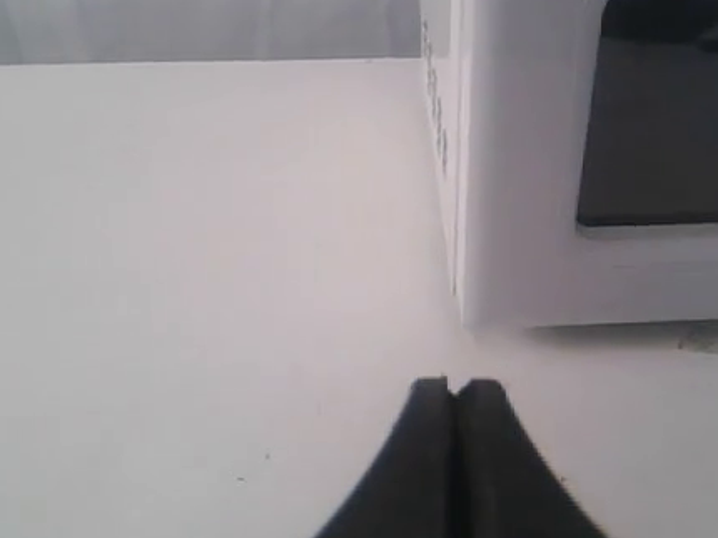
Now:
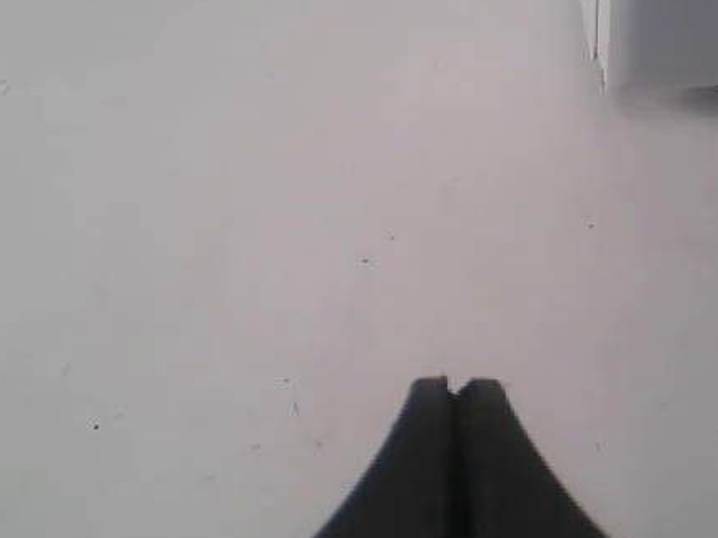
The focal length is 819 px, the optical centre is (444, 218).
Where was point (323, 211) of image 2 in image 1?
[201, 429]
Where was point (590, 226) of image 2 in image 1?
hidden
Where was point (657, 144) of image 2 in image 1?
[503, 373]
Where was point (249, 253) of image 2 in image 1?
[128, 472]
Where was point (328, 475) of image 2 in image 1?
out of view
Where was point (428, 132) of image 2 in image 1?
[305, 352]
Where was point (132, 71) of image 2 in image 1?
[24, 273]
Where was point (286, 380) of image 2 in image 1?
out of view
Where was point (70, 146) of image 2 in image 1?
out of view
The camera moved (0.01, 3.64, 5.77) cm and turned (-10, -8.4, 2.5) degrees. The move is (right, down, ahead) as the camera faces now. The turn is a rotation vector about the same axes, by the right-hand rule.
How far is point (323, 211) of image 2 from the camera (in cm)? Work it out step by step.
Match in image 1: (201, 429)
Lens distortion: small
With the camera's turn undone = (201, 429) rotated by (10, 8.4, -2.5) degrees = (338, 285)
Parallax in y = 285 - 211 = 74 px
Pixels from centre = 285 - 218 = 67 px
Depth = (focal length * move down - pixels from centre * move ahead) / parallax = (819 * 3.64 - 67 * 5.77) / 74 = (2981.16 - 386.59) / 74 = 2594.57 / 74 = 35.1 cm
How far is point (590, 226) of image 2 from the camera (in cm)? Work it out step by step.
Match in image 1: hidden, so can't triangulate
Depth by eye: about 33.3 cm
